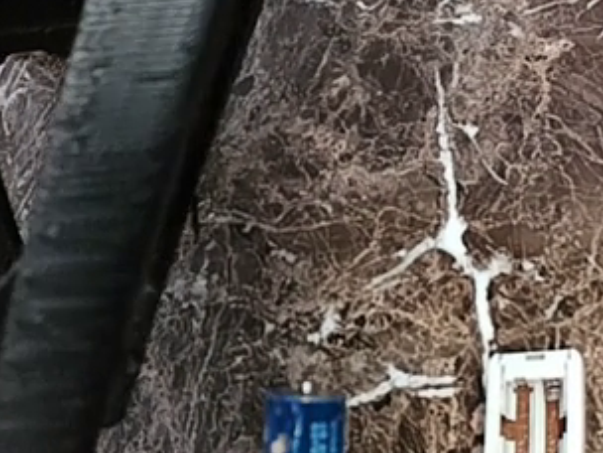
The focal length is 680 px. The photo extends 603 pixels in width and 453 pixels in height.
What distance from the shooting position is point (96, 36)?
0.048m

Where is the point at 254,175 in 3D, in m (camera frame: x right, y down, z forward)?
(-0.025, -0.027, 0.369)

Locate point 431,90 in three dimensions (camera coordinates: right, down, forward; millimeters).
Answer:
(67, -70, 342)

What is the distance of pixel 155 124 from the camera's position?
5.0 cm

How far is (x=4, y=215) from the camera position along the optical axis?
3.77 inches

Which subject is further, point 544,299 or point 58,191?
point 544,299

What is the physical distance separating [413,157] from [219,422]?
155 mm

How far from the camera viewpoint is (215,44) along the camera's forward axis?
5.0cm

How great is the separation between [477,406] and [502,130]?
0.431 ft

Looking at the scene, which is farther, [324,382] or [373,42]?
[373,42]

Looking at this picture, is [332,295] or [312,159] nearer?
[332,295]

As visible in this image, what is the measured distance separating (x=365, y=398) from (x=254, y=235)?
110mm

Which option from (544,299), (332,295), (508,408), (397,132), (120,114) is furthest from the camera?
(397,132)

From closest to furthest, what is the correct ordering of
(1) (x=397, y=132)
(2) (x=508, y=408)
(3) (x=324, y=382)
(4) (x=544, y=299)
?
(2) (x=508, y=408) → (4) (x=544, y=299) → (3) (x=324, y=382) → (1) (x=397, y=132)

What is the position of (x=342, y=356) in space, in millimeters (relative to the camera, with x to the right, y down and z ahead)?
(18, 56, 292)

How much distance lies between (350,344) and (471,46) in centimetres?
16.9

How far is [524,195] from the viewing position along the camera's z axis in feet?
0.947

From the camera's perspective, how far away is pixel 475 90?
0.329 meters

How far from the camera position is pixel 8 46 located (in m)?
0.099

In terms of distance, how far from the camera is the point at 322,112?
0.370 meters

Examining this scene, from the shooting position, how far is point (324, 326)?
303mm

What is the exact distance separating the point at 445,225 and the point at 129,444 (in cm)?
18.6
